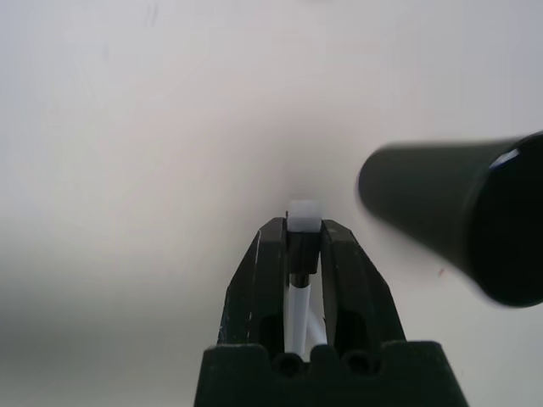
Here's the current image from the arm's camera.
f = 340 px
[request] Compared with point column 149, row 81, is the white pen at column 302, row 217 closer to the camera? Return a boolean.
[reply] true
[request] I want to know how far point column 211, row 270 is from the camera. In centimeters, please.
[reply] approximately 23.5 centimetres
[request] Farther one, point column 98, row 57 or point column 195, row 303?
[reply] point column 195, row 303
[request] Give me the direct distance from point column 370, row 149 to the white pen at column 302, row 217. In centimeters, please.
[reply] approximately 13.0 centimetres
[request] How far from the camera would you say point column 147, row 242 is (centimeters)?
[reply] approximately 22.0 centimetres
